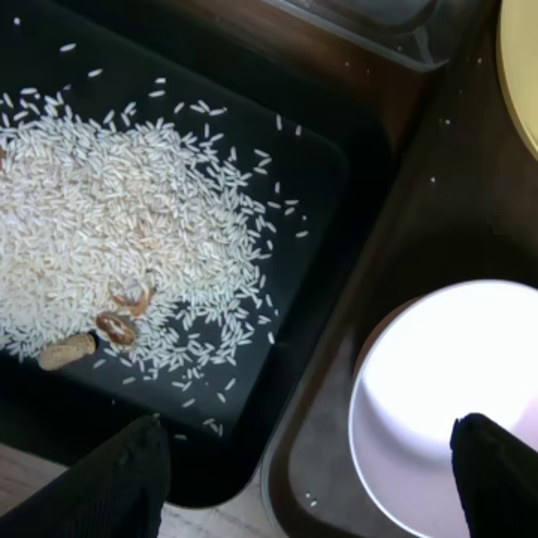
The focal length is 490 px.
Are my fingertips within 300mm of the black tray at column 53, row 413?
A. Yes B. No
A
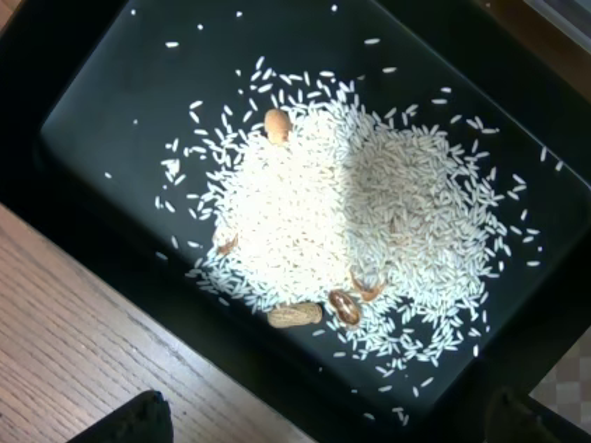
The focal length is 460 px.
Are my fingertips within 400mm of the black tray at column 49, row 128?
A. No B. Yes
B
